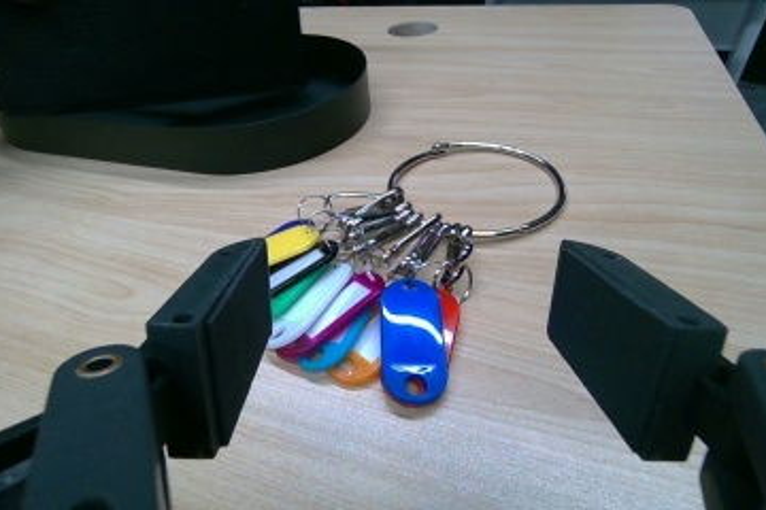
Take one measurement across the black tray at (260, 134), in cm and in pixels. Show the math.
Physical size ≈ 24.7 cm
Edge pixels: (16, 145), (367, 90)
Size in the image = √((367 - 16)² + (145 - 90)²) = 355 px
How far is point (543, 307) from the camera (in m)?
0.17
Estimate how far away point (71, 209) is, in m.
0.26
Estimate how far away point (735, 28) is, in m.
1.36
